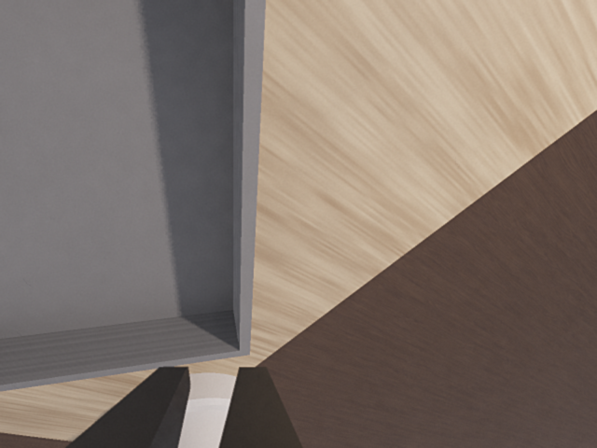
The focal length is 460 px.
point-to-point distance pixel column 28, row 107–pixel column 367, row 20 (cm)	11.8
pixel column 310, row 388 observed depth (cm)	171.6
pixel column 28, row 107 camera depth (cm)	15.2
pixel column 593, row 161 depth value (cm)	119.5
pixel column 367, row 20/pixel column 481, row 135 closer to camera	pixel column 367, row 20
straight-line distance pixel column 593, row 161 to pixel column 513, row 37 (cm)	122.6
